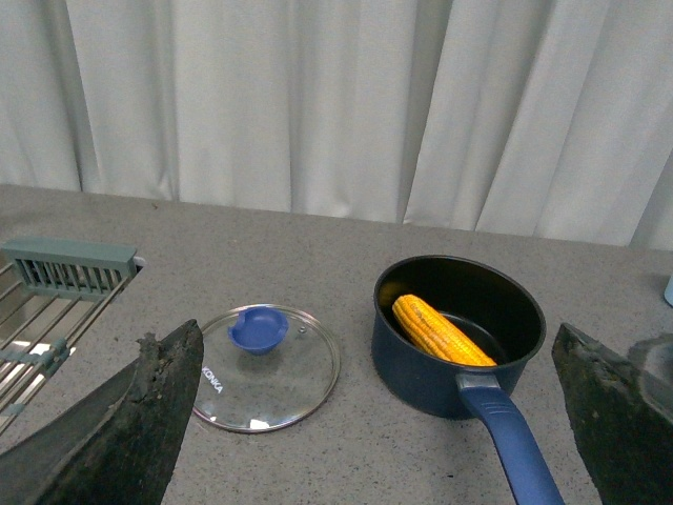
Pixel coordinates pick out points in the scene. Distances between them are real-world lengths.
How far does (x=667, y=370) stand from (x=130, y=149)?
2.696ft

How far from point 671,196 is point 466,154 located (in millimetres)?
343

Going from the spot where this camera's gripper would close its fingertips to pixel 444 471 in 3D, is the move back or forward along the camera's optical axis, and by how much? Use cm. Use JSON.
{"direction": "forward", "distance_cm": 25.8}

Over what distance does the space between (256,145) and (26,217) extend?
0.397 m

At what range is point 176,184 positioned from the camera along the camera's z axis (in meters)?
0.747

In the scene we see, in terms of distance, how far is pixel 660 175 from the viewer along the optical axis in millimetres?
652

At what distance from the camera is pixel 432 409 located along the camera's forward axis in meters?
0.401

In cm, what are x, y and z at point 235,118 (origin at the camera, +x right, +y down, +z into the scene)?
(-15.9, -22.0, 65.5)

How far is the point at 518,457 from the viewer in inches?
10.58

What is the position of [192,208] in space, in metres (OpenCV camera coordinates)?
(-0.251, -0.088, 0.733)

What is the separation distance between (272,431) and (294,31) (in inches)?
20.55

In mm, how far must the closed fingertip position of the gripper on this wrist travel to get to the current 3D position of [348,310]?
432

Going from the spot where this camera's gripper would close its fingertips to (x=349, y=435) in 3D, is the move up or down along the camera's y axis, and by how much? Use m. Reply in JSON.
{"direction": "down", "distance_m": 0.143}

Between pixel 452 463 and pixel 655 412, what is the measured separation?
33.8 centimetres

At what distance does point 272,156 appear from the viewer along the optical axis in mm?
683

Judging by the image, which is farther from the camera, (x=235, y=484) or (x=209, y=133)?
(x=209, y=133)

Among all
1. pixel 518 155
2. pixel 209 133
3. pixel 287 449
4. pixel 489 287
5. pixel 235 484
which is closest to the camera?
pixel 235 484

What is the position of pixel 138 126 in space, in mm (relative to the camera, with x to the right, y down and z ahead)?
(-322, -215, 678)

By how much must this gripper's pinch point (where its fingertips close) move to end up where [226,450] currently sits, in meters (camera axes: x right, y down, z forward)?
(-0.106, 0.149, 0.264)

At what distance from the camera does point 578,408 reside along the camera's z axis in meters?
0.089

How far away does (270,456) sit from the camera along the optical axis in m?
0.363

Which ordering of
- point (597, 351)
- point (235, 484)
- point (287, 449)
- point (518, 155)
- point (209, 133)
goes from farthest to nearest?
1. point (209, 133)
2. point (518, 155)
3. point (287, 449)
4. point (235, 484)
5. point (597, 351)

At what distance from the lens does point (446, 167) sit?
655mm

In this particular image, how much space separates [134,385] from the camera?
0.240 feet

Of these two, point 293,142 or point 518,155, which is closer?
point 518,155

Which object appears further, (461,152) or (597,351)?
(461,152)

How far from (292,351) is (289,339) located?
0.77 inches
